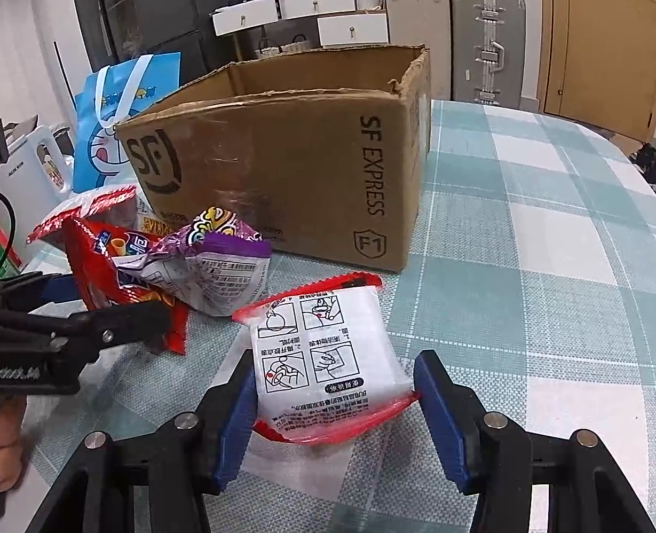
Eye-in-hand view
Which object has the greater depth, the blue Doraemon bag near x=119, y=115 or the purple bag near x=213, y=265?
blue Doraemon bag
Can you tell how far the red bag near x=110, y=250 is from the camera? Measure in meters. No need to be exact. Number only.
0.15
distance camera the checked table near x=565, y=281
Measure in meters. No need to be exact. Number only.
0.16
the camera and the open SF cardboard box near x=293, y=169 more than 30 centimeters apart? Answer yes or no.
no
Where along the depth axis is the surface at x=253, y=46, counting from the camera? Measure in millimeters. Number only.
1743
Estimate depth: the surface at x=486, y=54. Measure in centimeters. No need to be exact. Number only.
117
